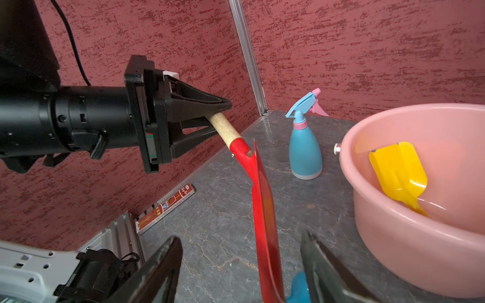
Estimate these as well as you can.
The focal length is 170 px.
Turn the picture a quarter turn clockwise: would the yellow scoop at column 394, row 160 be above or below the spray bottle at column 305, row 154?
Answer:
below
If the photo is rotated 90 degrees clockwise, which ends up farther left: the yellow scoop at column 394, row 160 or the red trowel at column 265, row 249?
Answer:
the red trowel
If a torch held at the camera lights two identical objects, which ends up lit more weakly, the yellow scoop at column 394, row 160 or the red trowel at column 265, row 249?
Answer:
the yellow scoop
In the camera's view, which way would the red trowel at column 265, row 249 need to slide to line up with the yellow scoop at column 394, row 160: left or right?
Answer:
right
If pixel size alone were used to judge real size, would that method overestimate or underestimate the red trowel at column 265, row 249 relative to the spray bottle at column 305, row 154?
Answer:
overestimate
